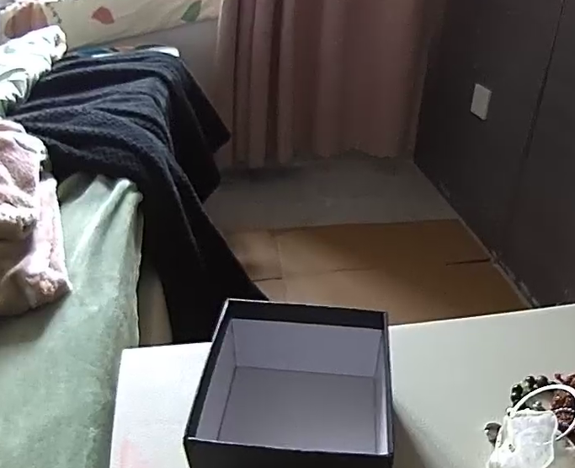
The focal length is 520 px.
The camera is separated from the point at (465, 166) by 145.6 centimeters.
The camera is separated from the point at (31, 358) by 37.0 centimeters.
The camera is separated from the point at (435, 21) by 155.9 centimeters.
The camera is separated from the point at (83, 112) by 71.4 centimeters.
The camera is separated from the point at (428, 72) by 167.7 centimeters.
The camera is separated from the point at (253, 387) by 33.8 centimeters.
